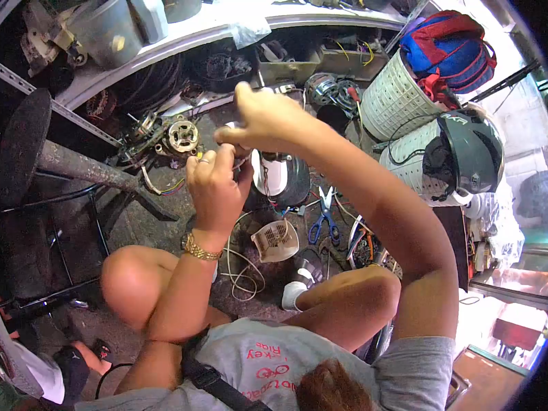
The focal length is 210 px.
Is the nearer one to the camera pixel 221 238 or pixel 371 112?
pixel 221 238

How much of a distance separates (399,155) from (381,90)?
232 millimetres

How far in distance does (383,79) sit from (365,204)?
0.625m

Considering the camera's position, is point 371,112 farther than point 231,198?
Yes

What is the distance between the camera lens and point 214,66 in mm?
566

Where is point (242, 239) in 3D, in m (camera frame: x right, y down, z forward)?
(-0.109, 0.119, 0.727)

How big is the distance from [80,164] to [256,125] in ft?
1.368

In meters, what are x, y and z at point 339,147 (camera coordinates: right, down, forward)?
(0.065, -0.056, 0.195)

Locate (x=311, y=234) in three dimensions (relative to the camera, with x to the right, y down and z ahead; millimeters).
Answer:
(135, 101, 741)

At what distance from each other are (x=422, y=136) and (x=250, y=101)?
1.908 feet

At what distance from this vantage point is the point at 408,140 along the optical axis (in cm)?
58.7

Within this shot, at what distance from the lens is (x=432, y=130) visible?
18.27 inches

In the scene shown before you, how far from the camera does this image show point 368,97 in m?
0.670

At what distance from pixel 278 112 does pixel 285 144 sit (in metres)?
0.037

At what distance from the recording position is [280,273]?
2.383 ft

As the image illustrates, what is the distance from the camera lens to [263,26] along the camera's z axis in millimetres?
365

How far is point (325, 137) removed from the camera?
19.8 cm

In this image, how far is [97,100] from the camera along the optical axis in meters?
0.410

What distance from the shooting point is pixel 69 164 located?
0.884 ft

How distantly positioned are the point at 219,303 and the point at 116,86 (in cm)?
80.5
